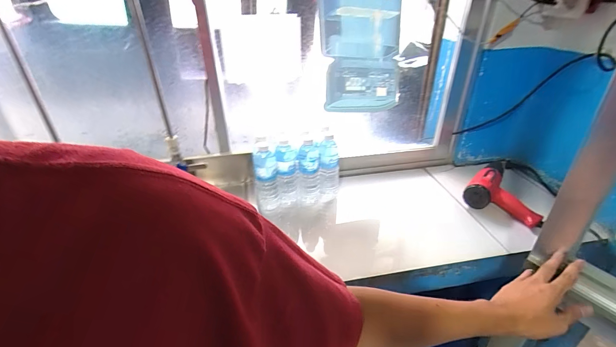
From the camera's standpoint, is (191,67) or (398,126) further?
(398,126)

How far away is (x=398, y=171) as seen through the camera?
3.411ft

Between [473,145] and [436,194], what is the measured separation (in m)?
0.210

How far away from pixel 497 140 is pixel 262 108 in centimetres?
76.1

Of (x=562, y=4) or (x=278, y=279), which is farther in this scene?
(x=562, y=4)

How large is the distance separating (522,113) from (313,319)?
960 mm

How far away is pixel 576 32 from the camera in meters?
0.787

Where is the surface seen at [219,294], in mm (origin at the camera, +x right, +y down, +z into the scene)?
(-49, 67, 171)

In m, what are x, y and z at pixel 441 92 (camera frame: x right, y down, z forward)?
(0.462, -0.281, 1.073)

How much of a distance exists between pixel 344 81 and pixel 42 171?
0.809 meters

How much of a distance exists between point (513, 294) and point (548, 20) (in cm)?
73.6

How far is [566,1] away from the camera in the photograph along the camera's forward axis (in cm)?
73.6

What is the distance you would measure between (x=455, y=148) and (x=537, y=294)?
0.679 meters

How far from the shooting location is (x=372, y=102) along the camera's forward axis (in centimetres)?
91.4

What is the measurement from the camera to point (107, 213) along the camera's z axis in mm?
147

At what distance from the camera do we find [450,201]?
0.982m

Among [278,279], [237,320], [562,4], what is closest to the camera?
[237,320]

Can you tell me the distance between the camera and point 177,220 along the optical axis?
16.1cm

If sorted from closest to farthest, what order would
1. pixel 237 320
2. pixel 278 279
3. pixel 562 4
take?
1. pixel 237 320
2. pixel 278 279
3. pixel 562 4

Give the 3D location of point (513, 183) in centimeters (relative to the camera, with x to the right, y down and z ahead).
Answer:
(66.5, 3.1, 100.5)

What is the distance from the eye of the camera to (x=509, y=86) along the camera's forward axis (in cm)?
89.0

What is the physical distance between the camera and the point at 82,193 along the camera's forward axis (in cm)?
14.3

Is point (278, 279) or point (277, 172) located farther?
point (277, 172)
